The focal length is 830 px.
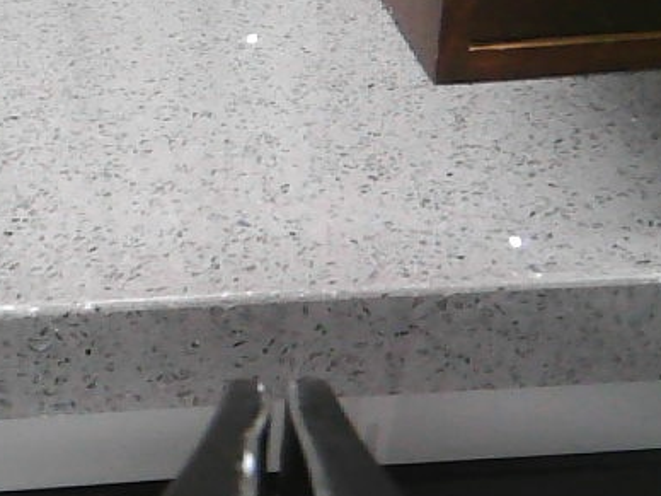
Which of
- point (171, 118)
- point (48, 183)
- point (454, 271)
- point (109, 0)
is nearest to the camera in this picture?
point (454, 271)

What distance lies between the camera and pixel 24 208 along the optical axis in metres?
0.205

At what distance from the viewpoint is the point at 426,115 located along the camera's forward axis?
0.244 metres

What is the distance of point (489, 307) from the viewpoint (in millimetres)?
189

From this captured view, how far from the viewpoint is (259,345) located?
0.189 m

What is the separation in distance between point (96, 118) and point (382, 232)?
3.86 inches

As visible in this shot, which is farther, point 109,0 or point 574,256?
point 109,0

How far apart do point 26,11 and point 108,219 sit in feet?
0.482

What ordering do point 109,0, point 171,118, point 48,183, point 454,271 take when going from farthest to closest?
1. point 109,0
2. point 171,118
3. point 48,183
4. point 454,271

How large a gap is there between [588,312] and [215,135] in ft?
0.360

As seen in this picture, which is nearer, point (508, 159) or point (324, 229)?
point (324, 229)

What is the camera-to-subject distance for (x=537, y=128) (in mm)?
240

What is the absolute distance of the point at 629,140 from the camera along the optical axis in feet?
0.775

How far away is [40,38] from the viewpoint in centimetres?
28.7

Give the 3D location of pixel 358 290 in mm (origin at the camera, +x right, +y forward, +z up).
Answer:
(6, 184, -9)

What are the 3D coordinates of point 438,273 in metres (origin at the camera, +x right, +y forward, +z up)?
(0.024, 0.188, -0.006)

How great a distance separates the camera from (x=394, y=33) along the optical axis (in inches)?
11.42

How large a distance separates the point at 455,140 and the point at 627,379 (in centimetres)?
7.5

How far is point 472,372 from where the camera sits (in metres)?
0.200

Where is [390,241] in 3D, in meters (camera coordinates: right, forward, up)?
(0.014, 0.197, 0.002)

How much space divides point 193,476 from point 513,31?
20.2cm
